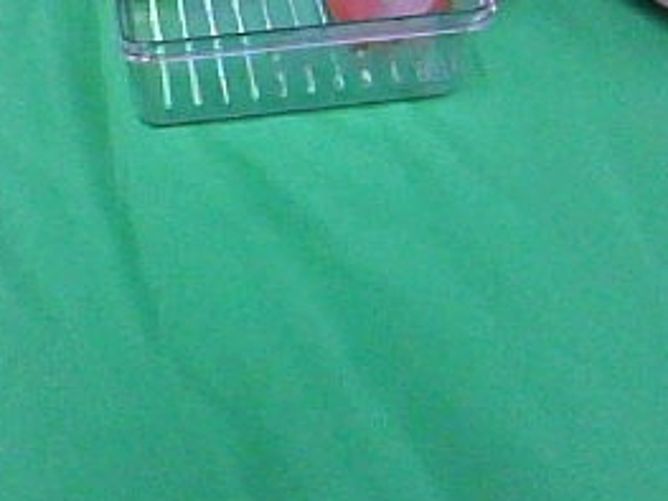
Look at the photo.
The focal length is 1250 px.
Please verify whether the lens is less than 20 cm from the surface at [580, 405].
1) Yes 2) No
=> 2
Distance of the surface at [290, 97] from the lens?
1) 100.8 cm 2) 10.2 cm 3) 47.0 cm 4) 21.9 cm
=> 3
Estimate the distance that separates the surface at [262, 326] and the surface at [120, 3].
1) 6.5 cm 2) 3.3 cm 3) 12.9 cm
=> 3
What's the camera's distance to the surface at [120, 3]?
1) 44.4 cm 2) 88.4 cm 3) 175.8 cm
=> 1
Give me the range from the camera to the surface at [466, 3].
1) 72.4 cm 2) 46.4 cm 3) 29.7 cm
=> 2
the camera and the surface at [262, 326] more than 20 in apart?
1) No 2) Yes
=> 1
